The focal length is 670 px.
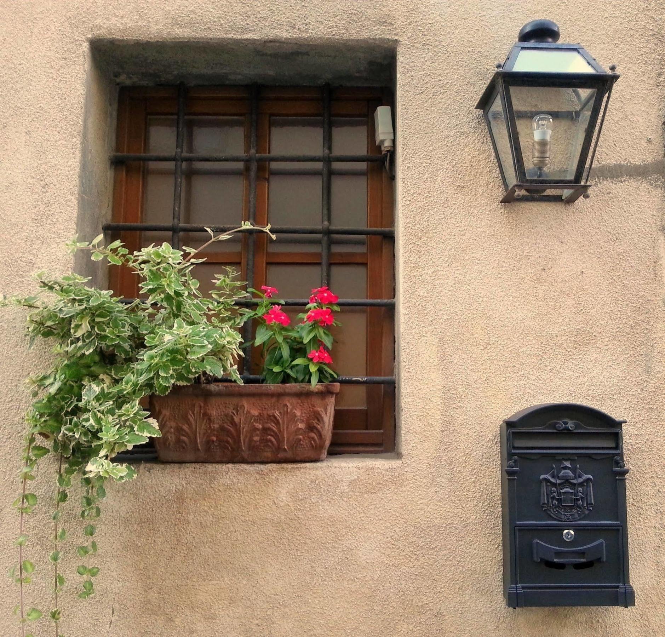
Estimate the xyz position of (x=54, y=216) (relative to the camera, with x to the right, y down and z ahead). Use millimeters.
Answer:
(-991, -365, 2377)

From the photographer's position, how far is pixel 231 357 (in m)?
2.09

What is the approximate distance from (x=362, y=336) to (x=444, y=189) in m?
0.64

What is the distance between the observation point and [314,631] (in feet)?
7.06

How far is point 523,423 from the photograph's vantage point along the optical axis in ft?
6.94

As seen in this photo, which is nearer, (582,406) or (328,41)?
(582,406)

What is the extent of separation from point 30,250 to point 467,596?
190 centimetres

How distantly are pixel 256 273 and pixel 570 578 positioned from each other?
5.08 feet

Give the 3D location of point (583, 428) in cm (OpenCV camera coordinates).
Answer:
(79, 35, 210)

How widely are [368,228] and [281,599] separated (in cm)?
138

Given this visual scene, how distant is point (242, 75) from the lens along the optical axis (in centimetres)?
272

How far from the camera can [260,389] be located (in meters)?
2.11

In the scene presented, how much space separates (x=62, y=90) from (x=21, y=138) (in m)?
0.23

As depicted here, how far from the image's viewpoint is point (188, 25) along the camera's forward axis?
2486 millimetres

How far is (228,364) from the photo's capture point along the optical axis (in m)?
2.07

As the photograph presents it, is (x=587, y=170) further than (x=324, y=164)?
No

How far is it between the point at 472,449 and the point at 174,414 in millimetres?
995

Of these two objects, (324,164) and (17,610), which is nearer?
(17,610)

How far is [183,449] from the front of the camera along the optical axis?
2.18 meters

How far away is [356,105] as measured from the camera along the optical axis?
2.79 m

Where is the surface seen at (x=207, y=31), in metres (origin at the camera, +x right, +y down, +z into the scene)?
(-0.47, -1.07, 2.49)
